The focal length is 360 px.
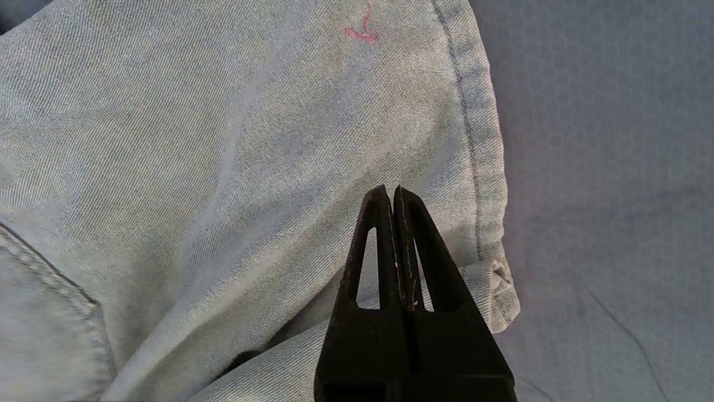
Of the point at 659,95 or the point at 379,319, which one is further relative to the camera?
the point at 659,95

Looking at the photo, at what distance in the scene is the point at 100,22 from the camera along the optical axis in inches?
6.69

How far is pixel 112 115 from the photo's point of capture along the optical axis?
186mm

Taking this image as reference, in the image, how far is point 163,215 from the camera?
0.665 feet

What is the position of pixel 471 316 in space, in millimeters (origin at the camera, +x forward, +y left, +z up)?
(80, -25, -26)

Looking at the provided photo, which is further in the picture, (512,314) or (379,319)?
(512,314)

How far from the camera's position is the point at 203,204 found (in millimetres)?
198

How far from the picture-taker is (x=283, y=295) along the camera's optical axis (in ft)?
0.601

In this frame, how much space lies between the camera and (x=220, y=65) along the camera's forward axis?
181 mm

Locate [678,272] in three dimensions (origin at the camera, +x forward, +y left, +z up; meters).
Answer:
(0.210, -0.189, -0.041)

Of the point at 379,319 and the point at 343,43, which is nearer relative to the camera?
the point at 379,319

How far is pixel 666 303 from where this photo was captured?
0.707 ft

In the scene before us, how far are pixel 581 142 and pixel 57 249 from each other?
0.297m

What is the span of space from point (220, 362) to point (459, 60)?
0.657 ft

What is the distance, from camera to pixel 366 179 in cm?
17.5

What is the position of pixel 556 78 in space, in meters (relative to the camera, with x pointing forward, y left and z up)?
(0.186, -0.103, 0.065)

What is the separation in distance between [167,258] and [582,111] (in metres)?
0.246

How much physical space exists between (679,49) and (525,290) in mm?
148

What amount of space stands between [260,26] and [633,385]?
310 millimetres

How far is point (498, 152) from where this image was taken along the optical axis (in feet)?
0.612

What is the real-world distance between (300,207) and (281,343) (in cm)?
6.8
